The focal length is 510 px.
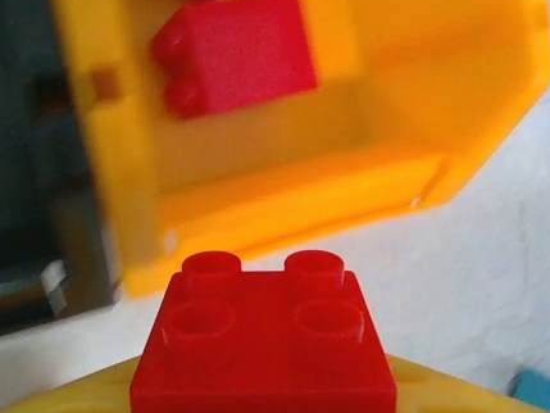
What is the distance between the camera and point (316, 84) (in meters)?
0.157

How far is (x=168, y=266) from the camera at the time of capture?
0.440 ft

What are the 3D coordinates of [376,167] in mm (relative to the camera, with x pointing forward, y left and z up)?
(159, -32, 12)

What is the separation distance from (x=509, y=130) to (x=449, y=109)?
2.0cm

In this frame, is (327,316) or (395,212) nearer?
(327,316)

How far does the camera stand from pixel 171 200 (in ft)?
0.502

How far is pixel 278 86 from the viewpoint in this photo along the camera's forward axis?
0.498 feet

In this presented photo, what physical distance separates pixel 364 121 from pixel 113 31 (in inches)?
5.11

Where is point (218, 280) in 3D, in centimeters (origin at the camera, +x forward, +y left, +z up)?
(7.2, 0.8, -1.0)

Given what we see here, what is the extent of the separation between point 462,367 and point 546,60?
0.507 ft

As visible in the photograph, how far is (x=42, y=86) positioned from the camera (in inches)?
3.41

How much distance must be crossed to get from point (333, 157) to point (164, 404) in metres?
0.137

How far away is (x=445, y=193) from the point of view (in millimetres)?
177

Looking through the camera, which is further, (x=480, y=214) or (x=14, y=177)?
(x=480, y=214)

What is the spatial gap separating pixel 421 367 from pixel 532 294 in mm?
201

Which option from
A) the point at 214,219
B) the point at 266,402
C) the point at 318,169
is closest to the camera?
the point at 266,402

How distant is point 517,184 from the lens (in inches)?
9.44

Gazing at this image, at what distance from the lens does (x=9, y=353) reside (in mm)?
162

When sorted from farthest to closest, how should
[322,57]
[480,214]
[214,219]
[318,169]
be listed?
[480,214]
[322,57]
[318,169]
[214,219]

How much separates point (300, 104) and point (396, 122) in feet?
0.119

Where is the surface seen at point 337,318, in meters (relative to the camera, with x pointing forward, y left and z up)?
(0.061, -0.008, -0.013)

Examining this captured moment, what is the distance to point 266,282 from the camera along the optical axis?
0.255ft

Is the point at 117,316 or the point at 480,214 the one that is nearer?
the point at 117,316
